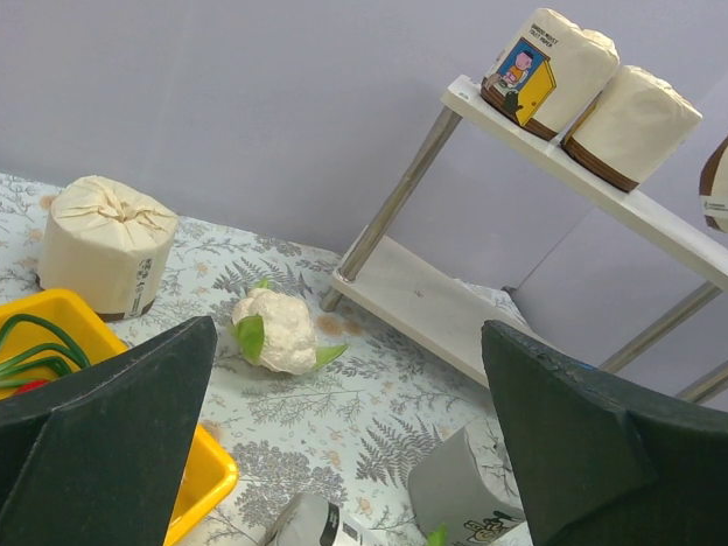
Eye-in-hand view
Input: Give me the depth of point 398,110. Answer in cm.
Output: 69.4 cm
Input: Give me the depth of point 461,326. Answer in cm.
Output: 71.0 cm
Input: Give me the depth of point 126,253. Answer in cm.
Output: 42.6 cm
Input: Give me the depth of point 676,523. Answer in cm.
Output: 6.5 cm
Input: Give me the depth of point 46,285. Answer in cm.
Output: 45.2 cm
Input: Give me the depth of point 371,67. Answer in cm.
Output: 63.8 cm
